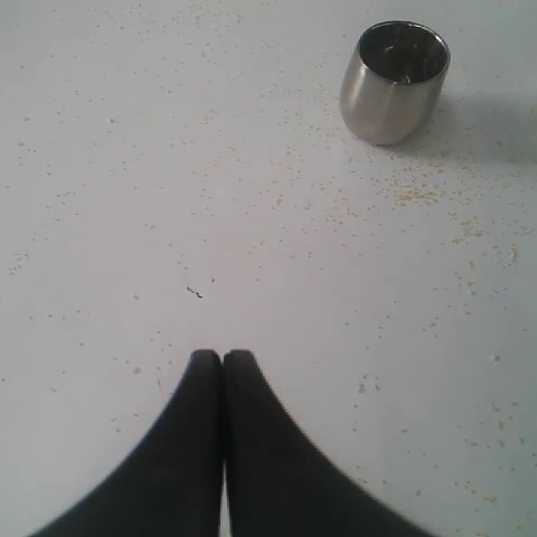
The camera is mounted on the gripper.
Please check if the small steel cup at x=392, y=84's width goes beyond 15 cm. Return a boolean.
false

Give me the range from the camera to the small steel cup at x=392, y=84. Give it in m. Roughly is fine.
roughly 0.39 m

